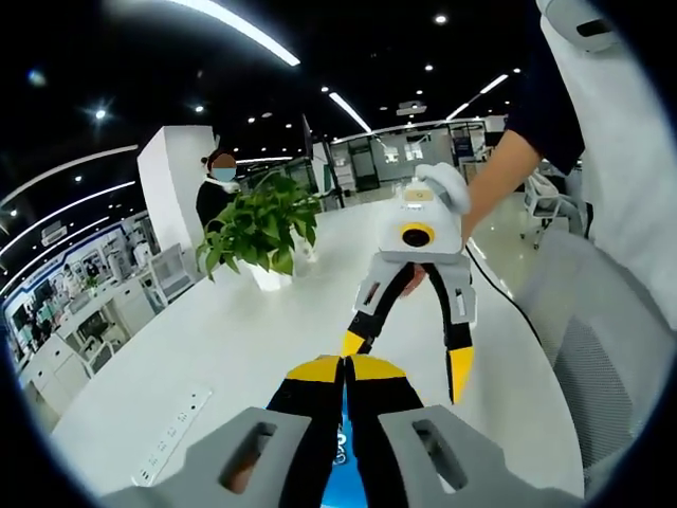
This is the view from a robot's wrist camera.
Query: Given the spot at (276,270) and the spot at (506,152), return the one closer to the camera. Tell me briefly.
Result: Going with the spot at (506,152).
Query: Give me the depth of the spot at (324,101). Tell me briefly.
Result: 3.65 metres from the camera.
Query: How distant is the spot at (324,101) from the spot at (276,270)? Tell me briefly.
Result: approx 4.35 metres
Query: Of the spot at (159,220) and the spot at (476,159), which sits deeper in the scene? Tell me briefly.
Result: The spot at (476,159) is the farther one.
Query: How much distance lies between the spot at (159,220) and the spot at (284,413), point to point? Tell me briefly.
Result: approx 3.77 metres
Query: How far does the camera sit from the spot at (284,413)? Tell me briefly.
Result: It's about 0.05 metres away.
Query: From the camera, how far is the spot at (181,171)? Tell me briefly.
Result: 2.35 metres.
